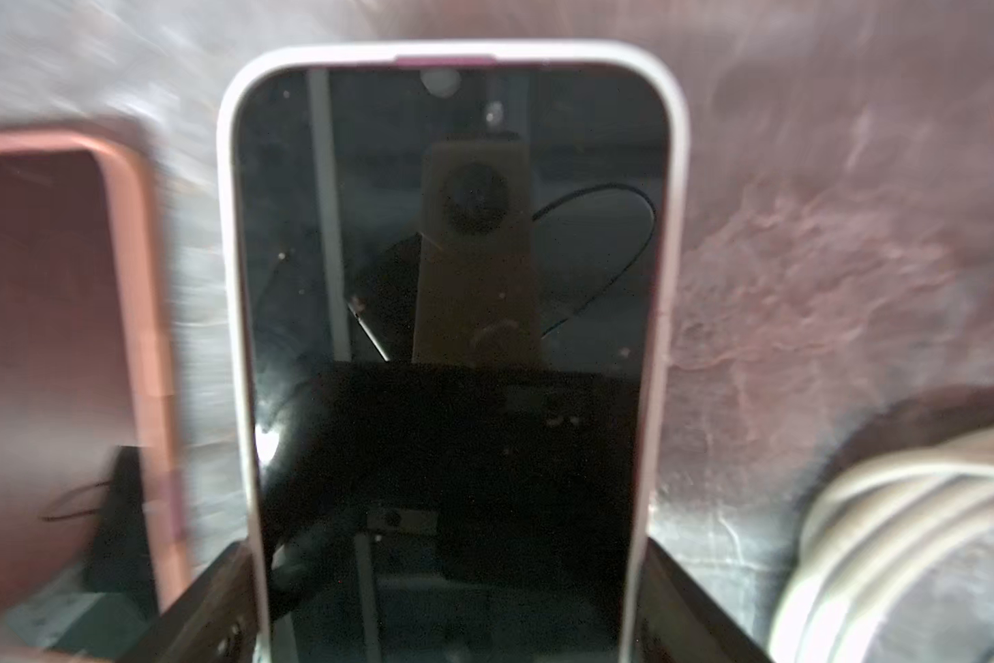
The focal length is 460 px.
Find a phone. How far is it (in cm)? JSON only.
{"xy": [31, 206], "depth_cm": 13.1}
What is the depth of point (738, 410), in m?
0.11
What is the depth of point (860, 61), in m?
0.10
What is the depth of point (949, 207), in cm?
10.1
